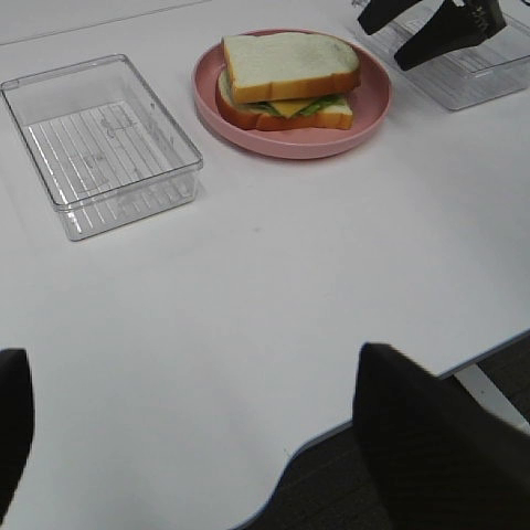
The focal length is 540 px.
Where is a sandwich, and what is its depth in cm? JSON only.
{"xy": [288, 80], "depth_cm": 53.3}
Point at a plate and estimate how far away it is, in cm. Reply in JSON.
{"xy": [369, 99], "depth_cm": 58.5}
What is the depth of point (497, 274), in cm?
45.4
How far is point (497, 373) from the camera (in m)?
1.266
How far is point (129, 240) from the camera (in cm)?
47.2
